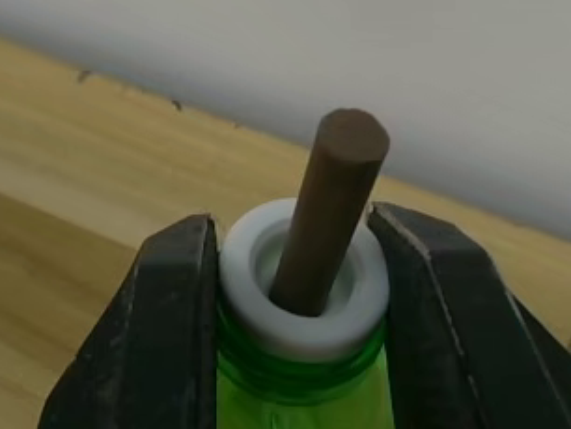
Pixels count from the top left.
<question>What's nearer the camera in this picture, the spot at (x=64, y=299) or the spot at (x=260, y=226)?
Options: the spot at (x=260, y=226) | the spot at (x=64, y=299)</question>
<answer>the spot at (x=260, y=226)</answer>
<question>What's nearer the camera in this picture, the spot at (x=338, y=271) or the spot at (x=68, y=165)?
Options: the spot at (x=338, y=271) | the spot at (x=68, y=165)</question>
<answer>the spot at (x=338, y=271)</answer>
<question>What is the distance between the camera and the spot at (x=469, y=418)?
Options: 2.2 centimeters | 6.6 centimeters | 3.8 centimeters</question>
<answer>6.6 centimeters</answer>
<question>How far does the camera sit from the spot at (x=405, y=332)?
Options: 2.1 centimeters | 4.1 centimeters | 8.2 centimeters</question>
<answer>8.2 centimeters</answer>
